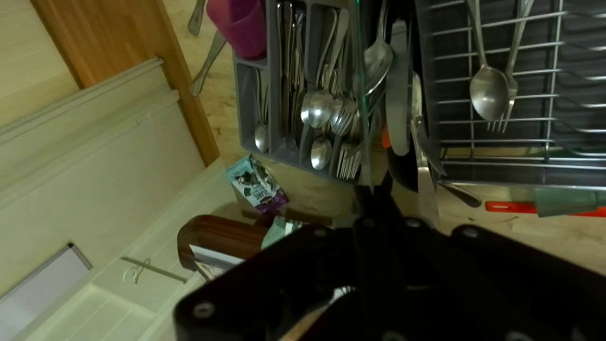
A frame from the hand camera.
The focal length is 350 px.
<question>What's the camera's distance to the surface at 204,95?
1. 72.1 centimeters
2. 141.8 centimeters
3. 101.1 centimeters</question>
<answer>1.</answer>
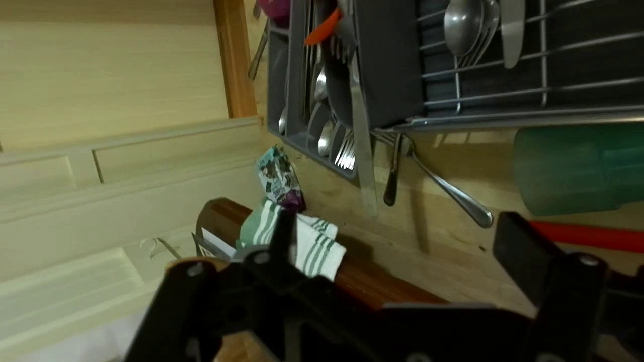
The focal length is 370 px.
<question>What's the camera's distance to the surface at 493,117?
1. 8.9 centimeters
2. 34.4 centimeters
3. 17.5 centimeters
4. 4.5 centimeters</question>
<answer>2.</answer>
